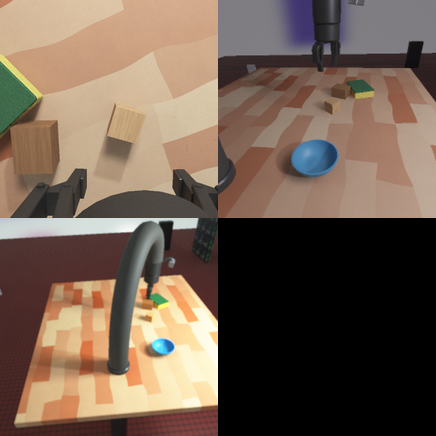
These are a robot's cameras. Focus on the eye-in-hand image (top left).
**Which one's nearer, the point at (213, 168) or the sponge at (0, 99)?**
It looks like the sponge at (0, 99) is nearer.

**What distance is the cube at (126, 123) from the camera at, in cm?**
25.4 cm from the camera.

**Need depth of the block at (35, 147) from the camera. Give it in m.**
0.258 m from the camera.

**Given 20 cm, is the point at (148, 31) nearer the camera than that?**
No.

